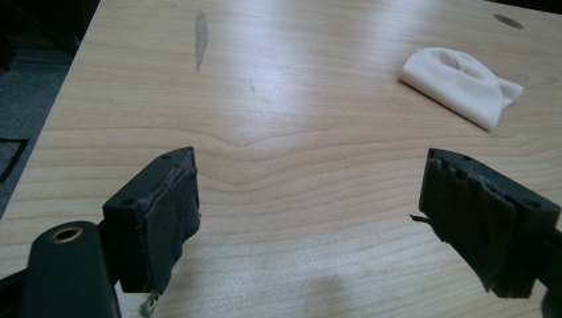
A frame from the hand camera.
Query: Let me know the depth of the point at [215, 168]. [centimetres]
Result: 14.0 cm.
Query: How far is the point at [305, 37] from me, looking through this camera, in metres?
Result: 0.253 m.
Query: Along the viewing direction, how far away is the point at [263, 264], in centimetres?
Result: 11.5 cm.
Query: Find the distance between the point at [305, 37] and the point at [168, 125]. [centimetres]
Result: 15.7 cm.
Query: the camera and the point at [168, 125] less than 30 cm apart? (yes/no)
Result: Yes.
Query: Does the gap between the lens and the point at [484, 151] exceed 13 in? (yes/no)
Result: No.
